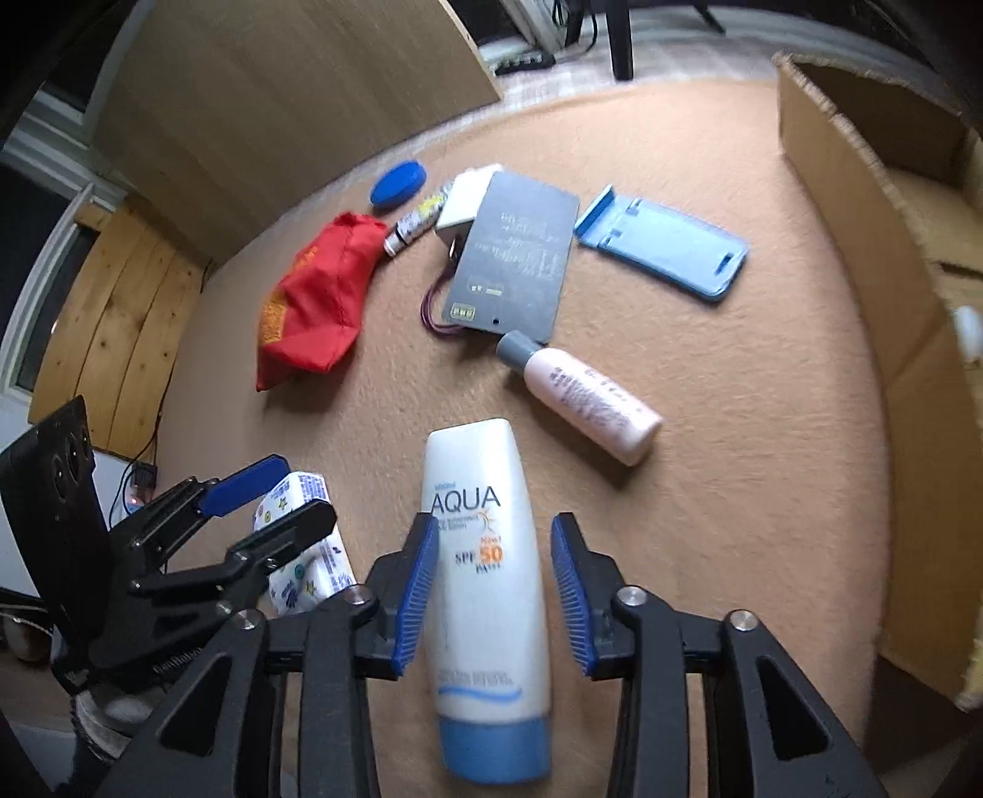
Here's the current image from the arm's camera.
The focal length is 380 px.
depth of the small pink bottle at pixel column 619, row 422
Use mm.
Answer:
118mm
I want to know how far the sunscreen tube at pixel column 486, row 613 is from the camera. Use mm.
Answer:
114mm
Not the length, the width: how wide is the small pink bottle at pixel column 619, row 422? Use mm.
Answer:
20mm
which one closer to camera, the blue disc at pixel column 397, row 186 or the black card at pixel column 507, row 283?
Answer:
the black card
